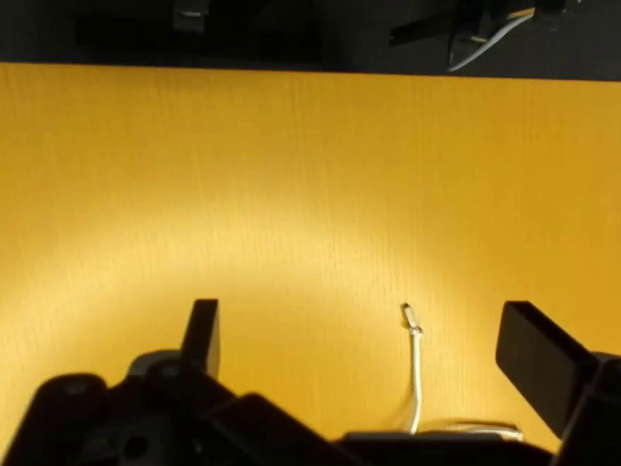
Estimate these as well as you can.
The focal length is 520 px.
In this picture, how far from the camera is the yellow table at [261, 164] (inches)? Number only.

16.8

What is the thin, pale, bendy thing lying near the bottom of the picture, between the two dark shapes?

It looks like a whitish cable or cord with a small metallic-looking tip.

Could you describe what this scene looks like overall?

A camera looks down on a yellowish wood-grain surface with a bright curved glow of light across it. Black gripper parts show along the bottom, with a thin pale cord between them. Beyond the far edge of the surface it is dark, with a few hard-to-make-out items.

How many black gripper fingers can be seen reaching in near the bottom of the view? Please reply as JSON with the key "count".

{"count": 2}

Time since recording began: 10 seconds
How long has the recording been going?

10 seconds

